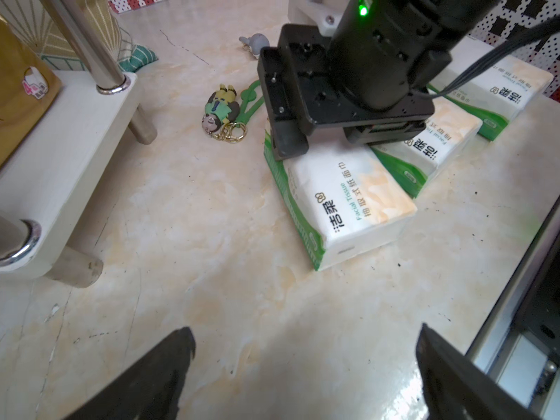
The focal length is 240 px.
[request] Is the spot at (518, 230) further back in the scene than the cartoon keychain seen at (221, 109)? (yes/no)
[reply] No
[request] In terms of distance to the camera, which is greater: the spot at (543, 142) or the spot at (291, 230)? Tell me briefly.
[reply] Looks like the spot at (543, 142).
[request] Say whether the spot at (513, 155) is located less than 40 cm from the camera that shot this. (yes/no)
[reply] Yes
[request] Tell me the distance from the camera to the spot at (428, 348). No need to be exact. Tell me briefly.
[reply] I'd say 8 cm.
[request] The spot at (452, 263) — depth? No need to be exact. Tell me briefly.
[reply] Somewhere near 21 cm.
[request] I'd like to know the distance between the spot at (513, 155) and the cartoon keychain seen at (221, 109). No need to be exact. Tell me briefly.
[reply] That's roughly 36 cm.
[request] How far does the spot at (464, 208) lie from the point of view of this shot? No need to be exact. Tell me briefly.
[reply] I'd estimate 23 cm.
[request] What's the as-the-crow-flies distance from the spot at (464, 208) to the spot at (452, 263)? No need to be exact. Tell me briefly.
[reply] Straight line: 6 cm.
